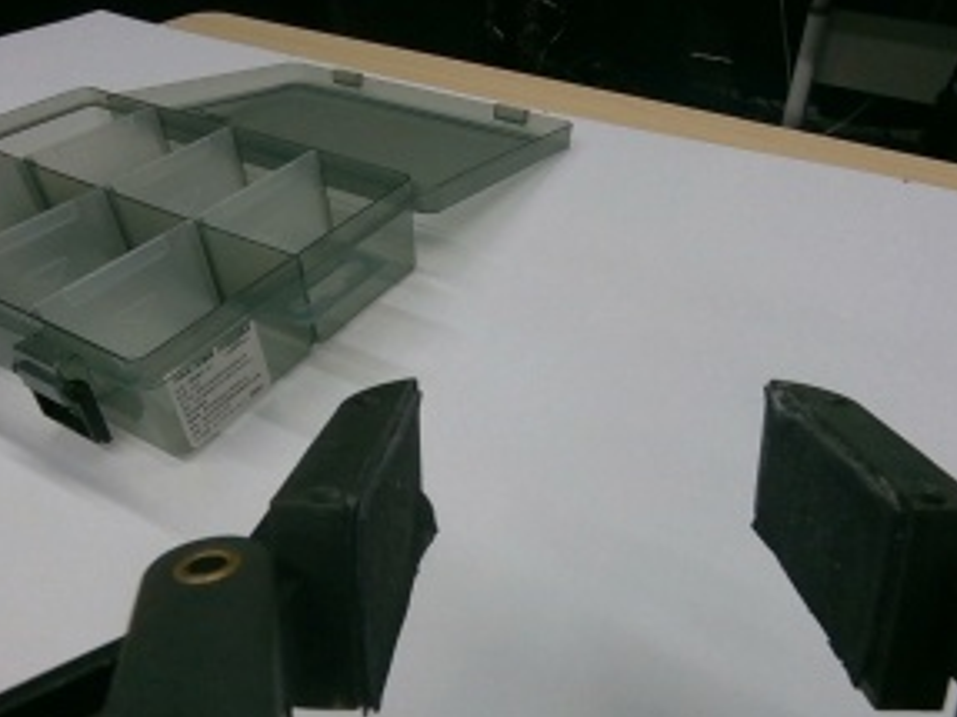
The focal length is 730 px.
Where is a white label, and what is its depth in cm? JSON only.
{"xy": [218, 385], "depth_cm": 22.3}
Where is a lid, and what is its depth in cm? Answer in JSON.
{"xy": [458, 141], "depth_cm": 39.0}
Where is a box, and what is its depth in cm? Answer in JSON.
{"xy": [188, 231], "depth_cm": 25.1}
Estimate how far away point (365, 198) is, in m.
0.295
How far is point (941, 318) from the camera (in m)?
0.281
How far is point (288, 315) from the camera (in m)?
0.240
